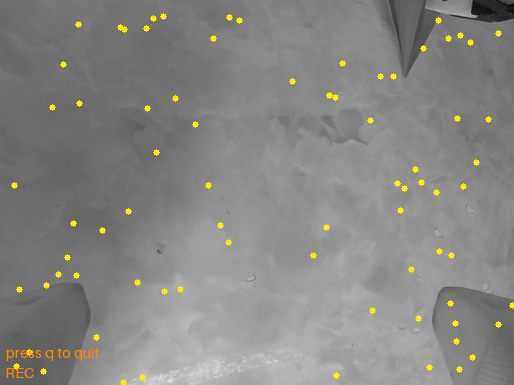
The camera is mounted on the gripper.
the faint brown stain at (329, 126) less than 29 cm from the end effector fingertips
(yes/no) Yes
